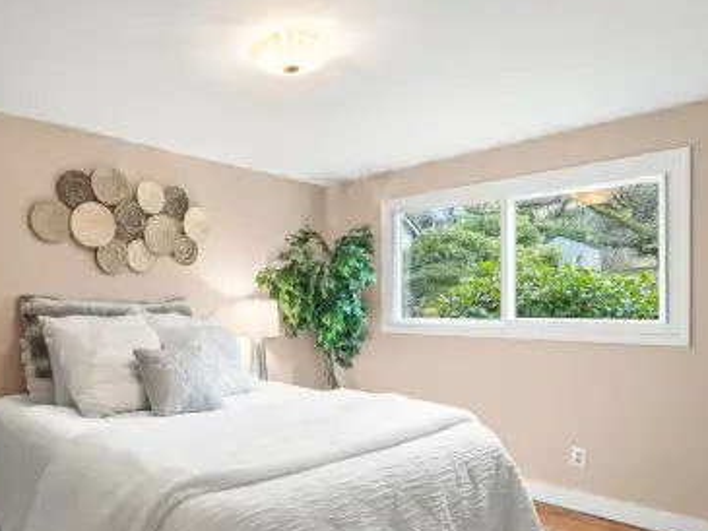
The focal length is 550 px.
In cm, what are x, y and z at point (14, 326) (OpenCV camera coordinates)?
(-168, 30, 248)

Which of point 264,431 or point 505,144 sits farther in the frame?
point 505,144

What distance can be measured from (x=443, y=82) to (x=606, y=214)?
4.53 feet

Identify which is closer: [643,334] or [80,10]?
[80,10]

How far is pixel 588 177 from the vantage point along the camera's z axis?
11.1 ft

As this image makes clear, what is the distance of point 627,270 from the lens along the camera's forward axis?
10.9ft

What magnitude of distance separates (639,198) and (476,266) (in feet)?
3.16

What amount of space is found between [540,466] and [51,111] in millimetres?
3328

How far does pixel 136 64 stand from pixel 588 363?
278cm

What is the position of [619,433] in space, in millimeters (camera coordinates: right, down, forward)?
(1365, 901, 3191)

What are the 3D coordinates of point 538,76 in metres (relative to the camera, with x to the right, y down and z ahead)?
(0.75, -0.80, 2.62)

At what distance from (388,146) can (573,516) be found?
234 cm

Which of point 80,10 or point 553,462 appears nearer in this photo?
point 80,10

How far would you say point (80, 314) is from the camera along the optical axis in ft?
8.46

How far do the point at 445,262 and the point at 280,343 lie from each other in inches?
50.6

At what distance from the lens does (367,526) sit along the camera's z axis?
58.6 inches

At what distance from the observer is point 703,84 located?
2.87 meters

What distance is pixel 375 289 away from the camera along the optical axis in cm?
419

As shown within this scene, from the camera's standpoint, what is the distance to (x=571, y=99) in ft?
9.68

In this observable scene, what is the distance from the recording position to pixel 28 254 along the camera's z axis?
256 cm

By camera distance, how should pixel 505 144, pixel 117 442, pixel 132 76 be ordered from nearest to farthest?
pixel 117 442 → pixel 132 76 → pixel 505 144

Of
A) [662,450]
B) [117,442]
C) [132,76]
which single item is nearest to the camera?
[117,442]

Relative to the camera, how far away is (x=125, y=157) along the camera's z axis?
3027mm
